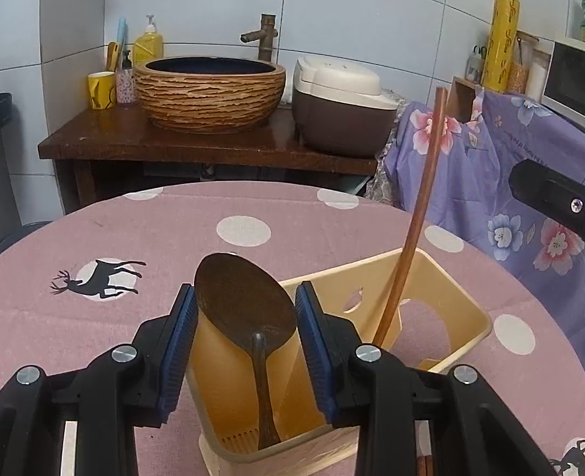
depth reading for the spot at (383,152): 75.3 centimeters.
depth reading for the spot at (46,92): 56.7 centimeters.
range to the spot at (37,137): 61.3 centimeters.
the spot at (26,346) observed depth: 22.6 centimeters.
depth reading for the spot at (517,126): 79.0 centimeters.
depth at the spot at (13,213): 69.6 centimeters.
